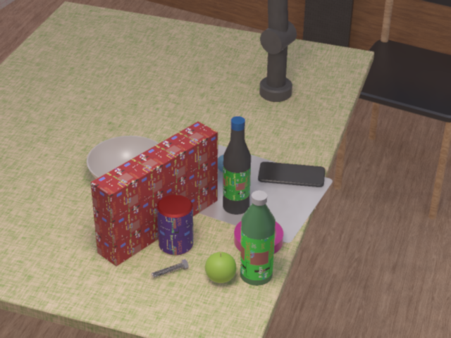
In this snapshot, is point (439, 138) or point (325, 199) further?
point (439, 138)

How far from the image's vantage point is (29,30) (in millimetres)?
4567

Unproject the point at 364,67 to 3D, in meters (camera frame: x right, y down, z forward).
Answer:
(0.384, -0.279, 2.552)

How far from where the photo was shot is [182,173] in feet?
6.340

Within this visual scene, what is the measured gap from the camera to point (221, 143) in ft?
7.406

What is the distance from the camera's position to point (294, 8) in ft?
14.543

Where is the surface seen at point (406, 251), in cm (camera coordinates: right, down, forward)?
(64.6, 29.5, 328.8)

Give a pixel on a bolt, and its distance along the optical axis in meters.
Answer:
(171, 268), 1.879 meters

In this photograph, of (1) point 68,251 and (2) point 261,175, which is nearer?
(1) point 68,251

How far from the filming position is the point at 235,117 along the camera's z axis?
1.929 m

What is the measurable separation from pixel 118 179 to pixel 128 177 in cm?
2.0

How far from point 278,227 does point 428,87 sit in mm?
1527

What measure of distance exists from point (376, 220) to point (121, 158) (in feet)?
4.924

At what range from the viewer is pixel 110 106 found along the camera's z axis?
7.820 ft

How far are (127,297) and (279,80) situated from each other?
808mm

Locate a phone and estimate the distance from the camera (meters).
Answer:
[292, 174], 2.144 meters

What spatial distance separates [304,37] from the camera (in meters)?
4.404

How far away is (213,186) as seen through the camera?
2.039m

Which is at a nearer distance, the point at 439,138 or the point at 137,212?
the point at 137,212
